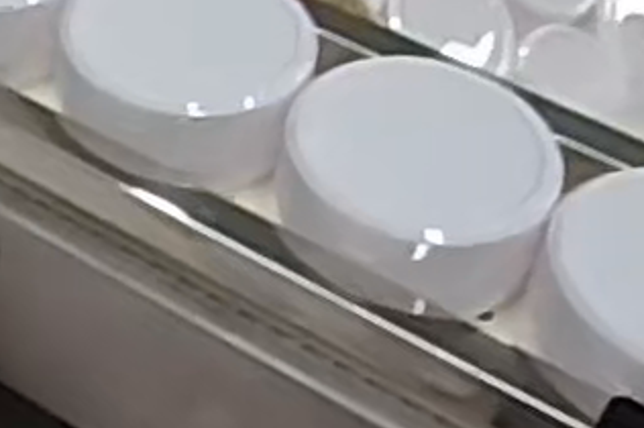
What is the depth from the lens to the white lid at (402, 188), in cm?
42.8
